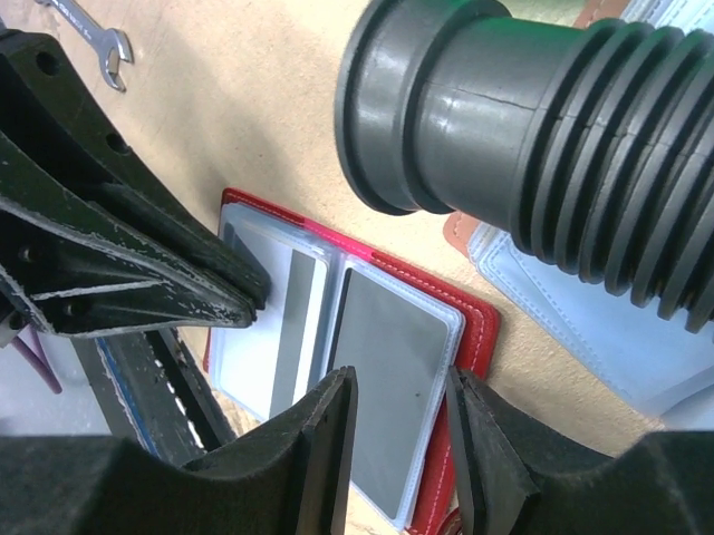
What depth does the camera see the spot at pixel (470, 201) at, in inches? It's roughly 3.6 inches from the lens.
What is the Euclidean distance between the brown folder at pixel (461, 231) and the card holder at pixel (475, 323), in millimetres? I'd say 30 millimetres.
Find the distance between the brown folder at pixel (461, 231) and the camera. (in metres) Roughly 0.154 metres from the viewpoint.
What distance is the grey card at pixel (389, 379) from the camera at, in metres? Its depth is about 0.179 metres.
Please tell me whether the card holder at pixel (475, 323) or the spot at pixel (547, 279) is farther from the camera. The card holder at pixel (475, 323).
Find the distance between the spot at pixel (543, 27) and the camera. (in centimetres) Looks like 8.3 centimetres.
